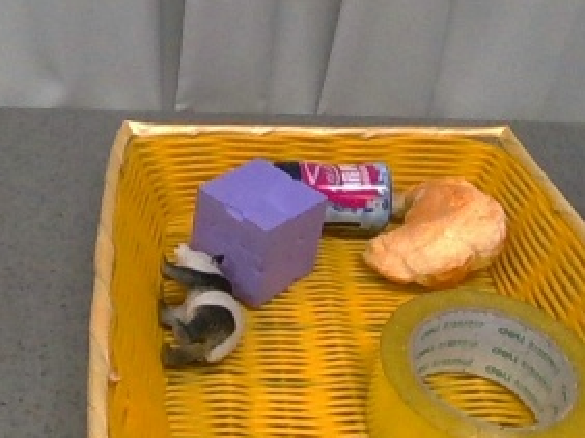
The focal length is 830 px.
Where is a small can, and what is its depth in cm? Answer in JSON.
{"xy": [357, 189], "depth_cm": 54.5}
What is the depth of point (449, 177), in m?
0.556
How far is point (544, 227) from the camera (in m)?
0.515
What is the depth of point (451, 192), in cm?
53.2
